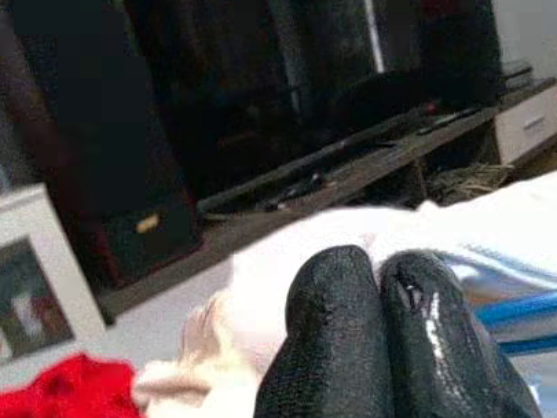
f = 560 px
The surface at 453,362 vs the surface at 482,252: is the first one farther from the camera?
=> nope
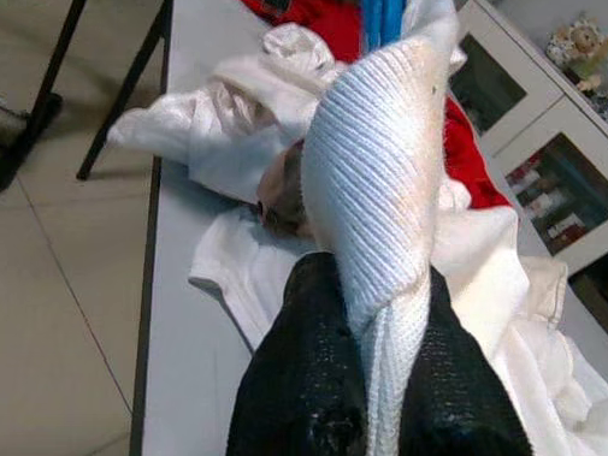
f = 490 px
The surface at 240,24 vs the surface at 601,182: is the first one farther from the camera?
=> nope
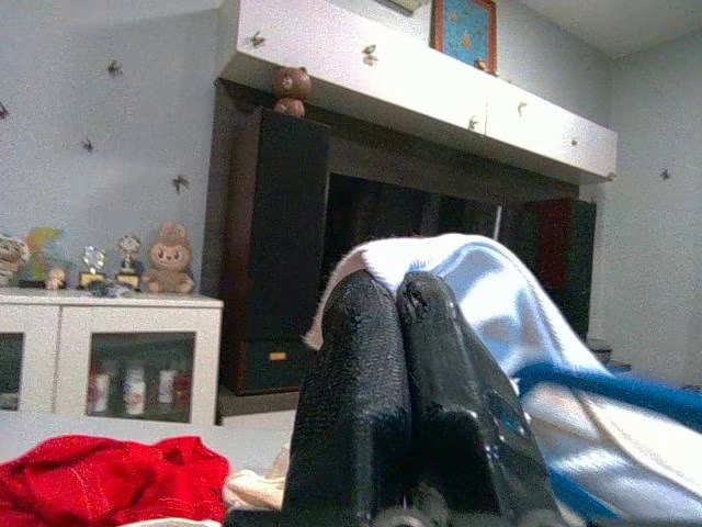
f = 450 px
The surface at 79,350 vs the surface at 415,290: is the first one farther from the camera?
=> yep
